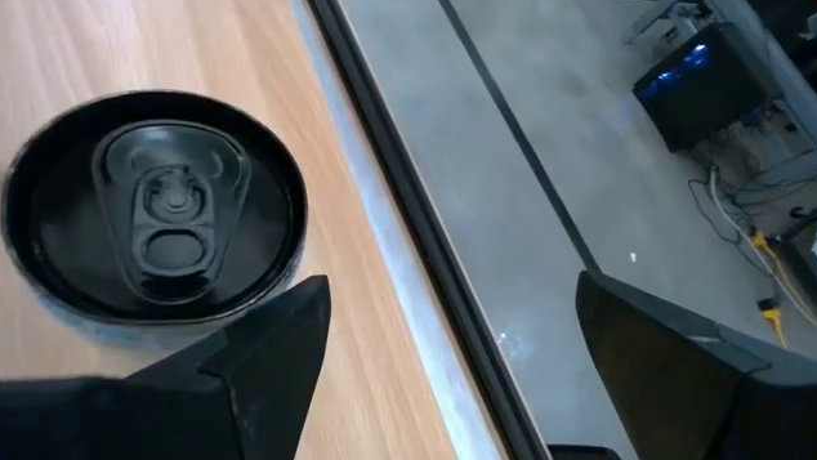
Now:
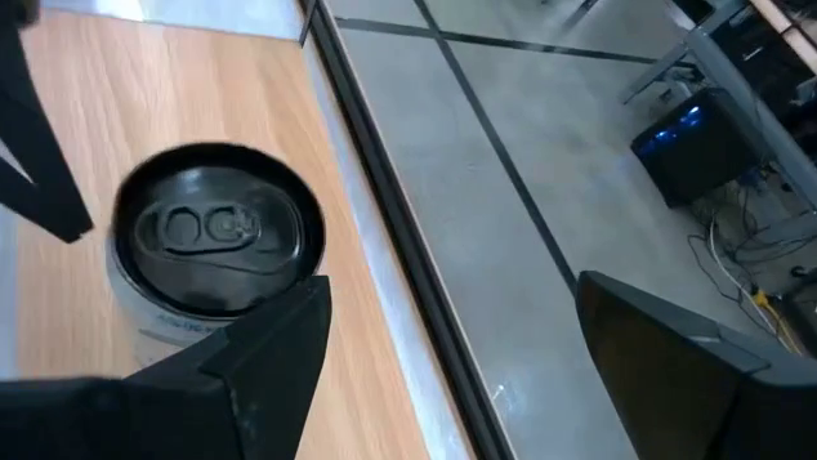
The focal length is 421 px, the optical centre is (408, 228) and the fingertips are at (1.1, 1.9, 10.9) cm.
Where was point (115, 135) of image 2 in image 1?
[72, 71]
